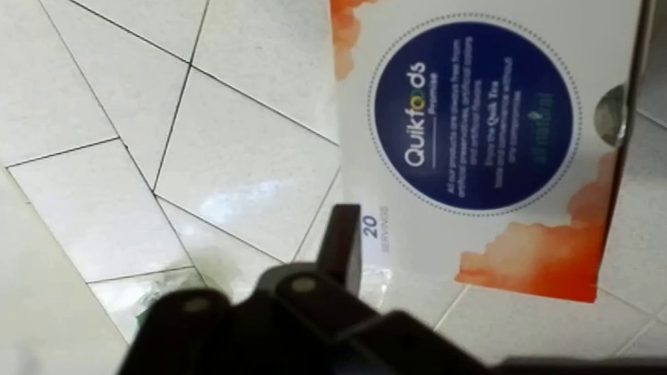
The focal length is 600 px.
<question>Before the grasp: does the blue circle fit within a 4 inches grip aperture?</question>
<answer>yes</answer>
